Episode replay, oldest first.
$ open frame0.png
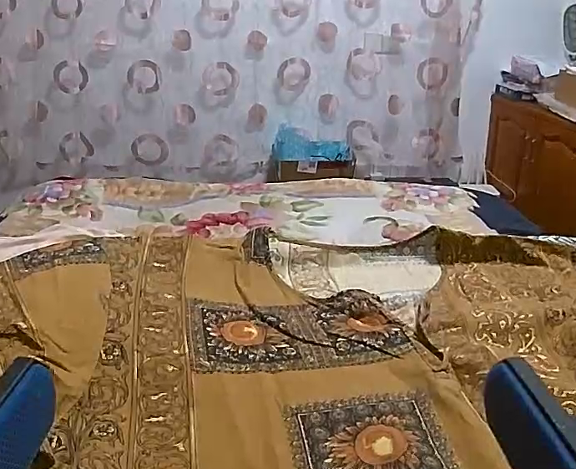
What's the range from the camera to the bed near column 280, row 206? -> 1.37 meters
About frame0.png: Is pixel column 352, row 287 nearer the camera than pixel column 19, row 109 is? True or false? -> true
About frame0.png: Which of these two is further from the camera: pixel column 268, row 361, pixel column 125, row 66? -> pixel column 125, row 66
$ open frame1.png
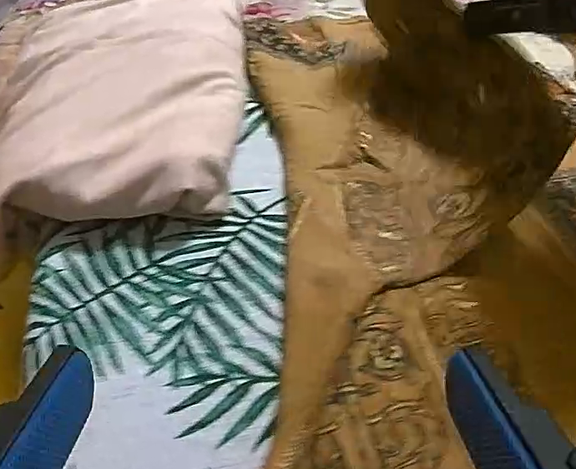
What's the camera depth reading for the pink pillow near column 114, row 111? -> 0.23 meters
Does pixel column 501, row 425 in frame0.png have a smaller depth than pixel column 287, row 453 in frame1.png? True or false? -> true
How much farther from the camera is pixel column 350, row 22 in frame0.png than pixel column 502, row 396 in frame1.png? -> 1.92 meters
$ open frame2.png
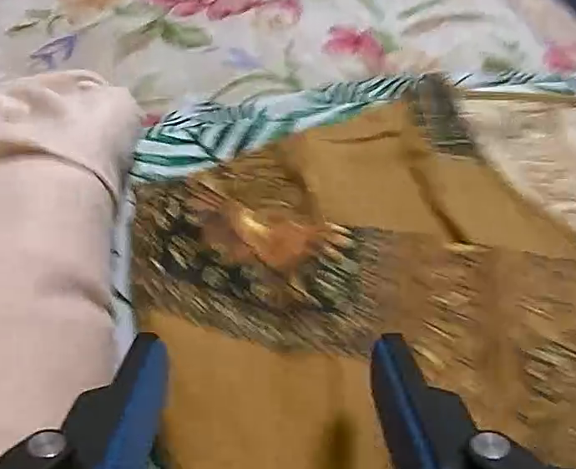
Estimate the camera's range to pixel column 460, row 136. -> 0.21 meters
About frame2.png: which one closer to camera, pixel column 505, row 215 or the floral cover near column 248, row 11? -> pixel column 505, row 215
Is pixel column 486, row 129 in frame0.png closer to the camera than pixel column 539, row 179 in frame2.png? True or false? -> false
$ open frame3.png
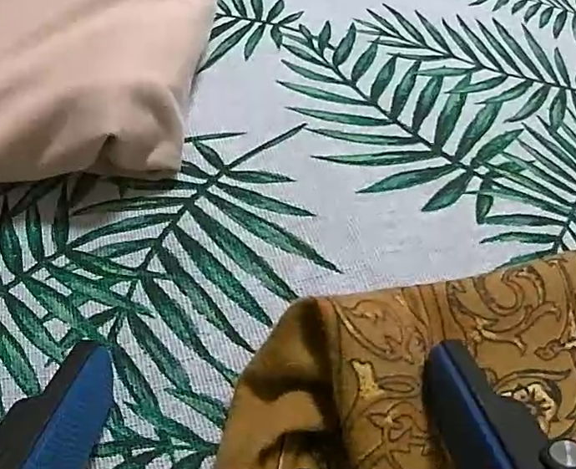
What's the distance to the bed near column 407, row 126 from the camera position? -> 0.17 meters
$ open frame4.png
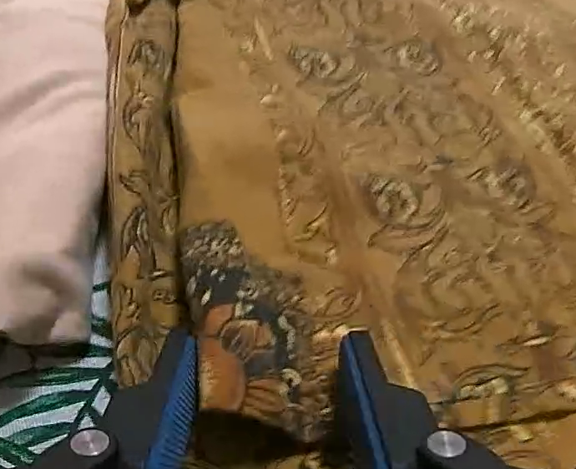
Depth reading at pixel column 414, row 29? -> 0.23 meters
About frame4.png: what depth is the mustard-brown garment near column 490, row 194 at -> 0.17 meters
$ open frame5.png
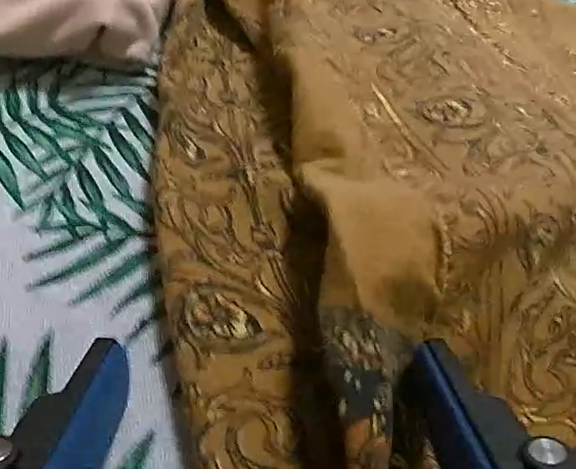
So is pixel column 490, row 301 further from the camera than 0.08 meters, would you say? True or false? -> true
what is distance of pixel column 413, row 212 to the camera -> 0.13 meters
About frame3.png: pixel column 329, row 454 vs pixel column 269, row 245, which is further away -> pixel column 269, row 245
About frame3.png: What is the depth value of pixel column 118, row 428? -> 0.11 meters
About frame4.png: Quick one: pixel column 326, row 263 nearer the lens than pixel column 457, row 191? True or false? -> true
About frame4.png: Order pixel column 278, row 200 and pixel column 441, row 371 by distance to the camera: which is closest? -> pixel column 441, row 371
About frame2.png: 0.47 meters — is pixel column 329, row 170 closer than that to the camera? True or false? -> true
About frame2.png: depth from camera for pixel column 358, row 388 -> 0.15 meters
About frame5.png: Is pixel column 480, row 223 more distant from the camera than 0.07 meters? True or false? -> true
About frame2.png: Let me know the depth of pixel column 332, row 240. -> 0.18 meters
